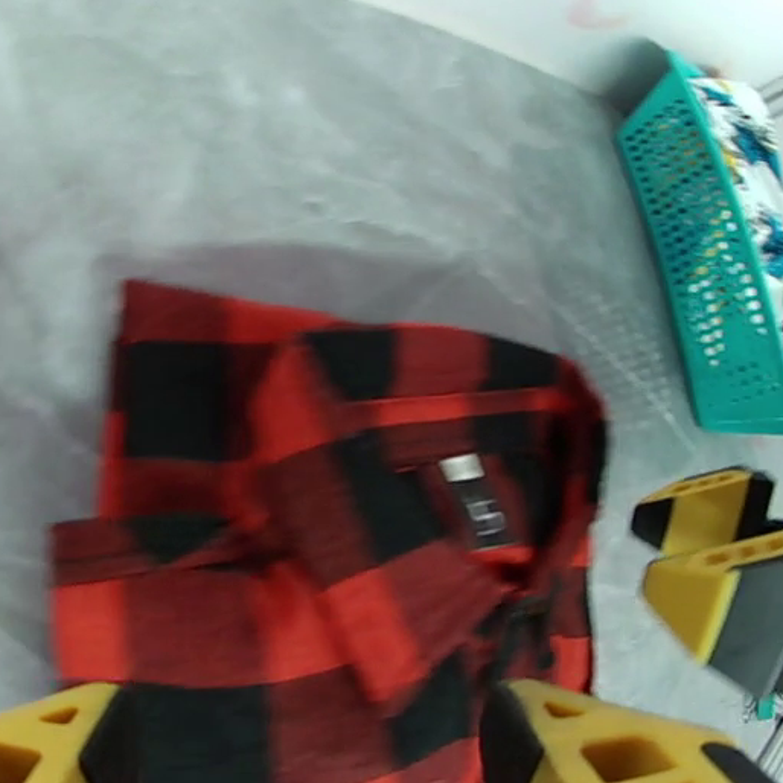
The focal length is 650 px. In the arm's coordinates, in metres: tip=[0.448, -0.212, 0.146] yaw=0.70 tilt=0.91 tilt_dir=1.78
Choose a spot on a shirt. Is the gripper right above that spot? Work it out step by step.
Shirt: pixel (331, 530)
Spot straight below the gripper: (176, 662)
Error right in the image ≈ 0.046 m
Error up in the image ≈ 0.036 m
Image right, in the arm's axes = (cos(yaw), sin(yaw)) = (cos(0.70), sin(0.70)) = (0.765, 0.644)
Image up, in the arm's axes = (-sin(yaw), cos(yaw)) = (-0.644, 0.765)
Move = error right * image right + error up * image up = 0.046 * (0.765, 0.644) + 0.036 * (-0.644, 0.765) = (0.012, 0.057) m
New position = tip + move = (0.448, -0.212) + (0.012, 0.057) = (0.460, -0.155) m
Distance to move = sqrt(0.012^2 + 0.057^2) = 0.058 m
Lined up (within 0.02 m)? 0.058 >= 0.02, so no
